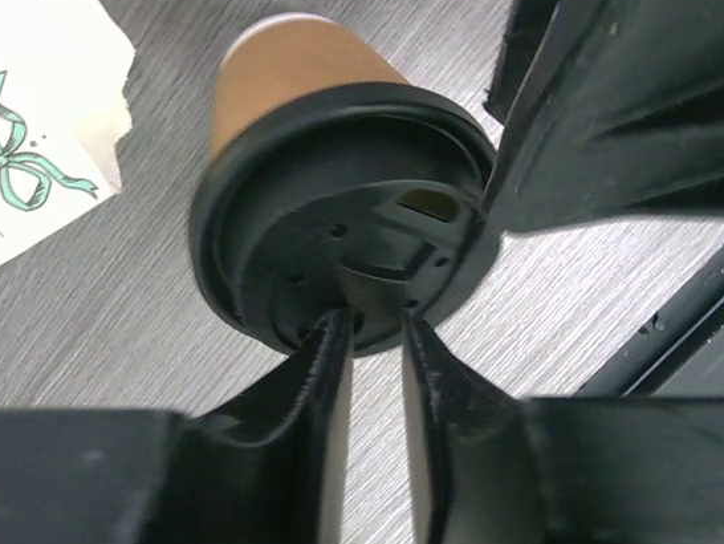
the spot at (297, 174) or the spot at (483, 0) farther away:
the spot at (483, 0)
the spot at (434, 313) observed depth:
15cm
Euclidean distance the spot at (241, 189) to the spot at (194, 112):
11cm
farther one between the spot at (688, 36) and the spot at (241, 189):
the spot at (241, 189)
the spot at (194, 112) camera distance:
22cm
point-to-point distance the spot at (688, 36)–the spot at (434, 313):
10cm
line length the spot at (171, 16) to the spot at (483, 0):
13cm
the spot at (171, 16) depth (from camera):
20cm
